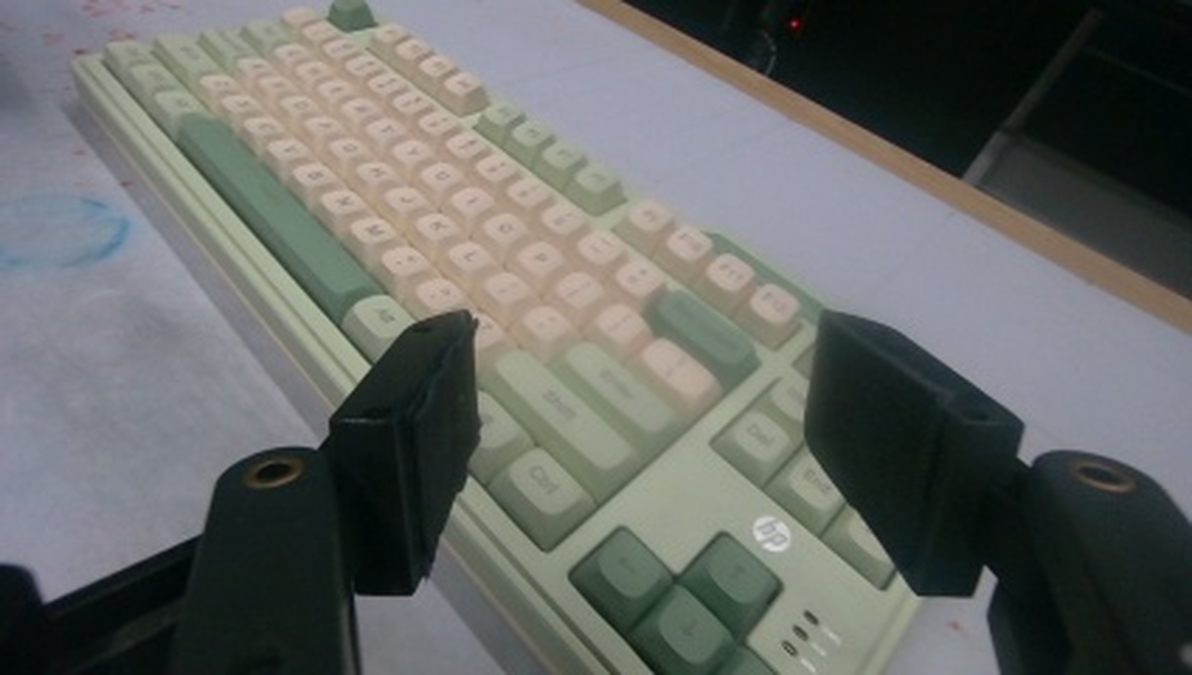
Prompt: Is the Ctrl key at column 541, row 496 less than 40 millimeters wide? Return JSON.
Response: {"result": true}

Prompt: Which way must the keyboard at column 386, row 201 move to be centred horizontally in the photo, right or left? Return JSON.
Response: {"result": "right"}

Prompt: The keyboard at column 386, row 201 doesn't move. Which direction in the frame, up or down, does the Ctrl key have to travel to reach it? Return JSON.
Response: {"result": "up"}

